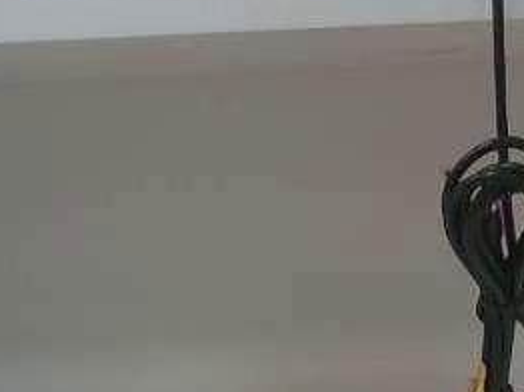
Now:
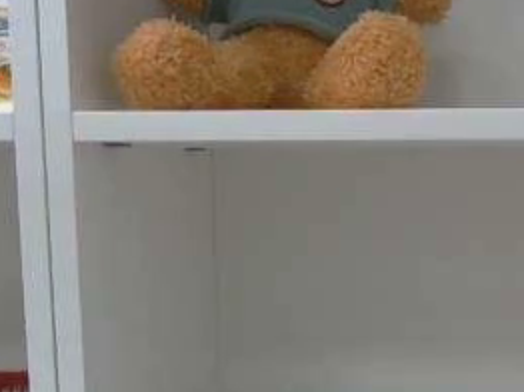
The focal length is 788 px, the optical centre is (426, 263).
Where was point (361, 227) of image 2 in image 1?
out of view
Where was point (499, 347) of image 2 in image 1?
[128, 340]
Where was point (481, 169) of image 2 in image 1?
[74, 109]
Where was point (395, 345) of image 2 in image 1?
out of view
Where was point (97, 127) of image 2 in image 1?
out of view
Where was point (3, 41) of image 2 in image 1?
out of view
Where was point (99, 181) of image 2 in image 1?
out of view
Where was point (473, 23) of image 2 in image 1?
out of view
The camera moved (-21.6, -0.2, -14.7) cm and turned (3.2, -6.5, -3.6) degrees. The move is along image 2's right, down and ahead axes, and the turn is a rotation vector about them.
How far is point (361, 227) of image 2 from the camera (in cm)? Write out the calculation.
Same point in image 1: out of view, so can't triangulate
Depth by eye ≈ 71.4 cm
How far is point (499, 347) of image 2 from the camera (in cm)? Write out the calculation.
Same point in image 1: (128, 340)
Lens distortion: small
Corrected for the turn = (128, 340) rotated by (-3.2, 6.5, 3.6) degrees = (219, 366)
Parallax in x = 219 − 499 = -280 px
Pixels from centre = 219 − 426 = -207 px
Depth = (focal length × move right − pixels from centre × move ahead) / parallax = (788 × (-21.6) − (-207) × (-14.7)) / (-280) = (-17020.8 − 3042.9) / (-280) = -20063.7 / (-280) = 71.7 cm
